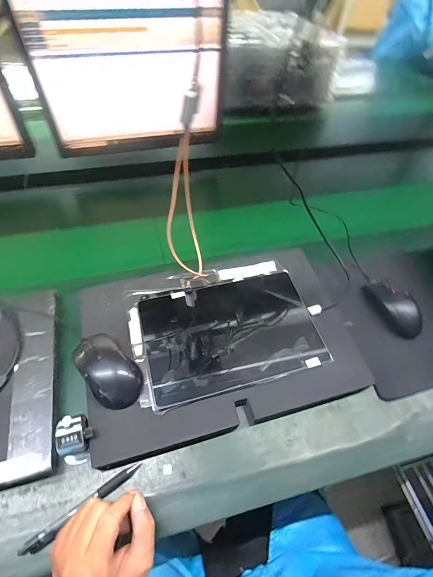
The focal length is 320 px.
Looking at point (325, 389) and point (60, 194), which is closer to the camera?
point (325, 389)

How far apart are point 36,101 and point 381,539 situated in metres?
1.46

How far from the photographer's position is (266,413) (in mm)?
422

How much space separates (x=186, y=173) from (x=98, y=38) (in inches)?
12.39

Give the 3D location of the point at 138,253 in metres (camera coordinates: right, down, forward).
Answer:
(-0.166, -0.074, 0.676)

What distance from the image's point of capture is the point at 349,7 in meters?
1.96

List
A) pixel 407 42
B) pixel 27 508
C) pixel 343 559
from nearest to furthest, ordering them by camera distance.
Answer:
pixel 27 508
pixel 343 559
pixel 407 42

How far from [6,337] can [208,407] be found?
30.6cm

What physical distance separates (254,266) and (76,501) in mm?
414

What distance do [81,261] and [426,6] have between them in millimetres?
1717

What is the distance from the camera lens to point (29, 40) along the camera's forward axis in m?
0.53

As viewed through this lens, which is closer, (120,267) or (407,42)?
(120,267)

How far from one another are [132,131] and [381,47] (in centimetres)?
172.2

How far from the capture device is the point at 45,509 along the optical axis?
366mm

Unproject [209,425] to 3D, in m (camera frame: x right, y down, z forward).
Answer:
(-0.009, 0.177, 0.410)

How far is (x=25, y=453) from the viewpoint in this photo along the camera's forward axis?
1.234 feet

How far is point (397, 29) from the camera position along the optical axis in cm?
152.6

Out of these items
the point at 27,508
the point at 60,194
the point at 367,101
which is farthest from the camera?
the point at 367,101

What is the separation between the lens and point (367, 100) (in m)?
1.72

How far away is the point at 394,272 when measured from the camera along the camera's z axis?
637 millimetres

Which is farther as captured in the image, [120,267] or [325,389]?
[120,267]

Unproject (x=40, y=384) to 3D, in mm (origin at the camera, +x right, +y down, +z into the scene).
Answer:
(-234, 128, 420)

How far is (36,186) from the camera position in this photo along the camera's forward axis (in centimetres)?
74.9
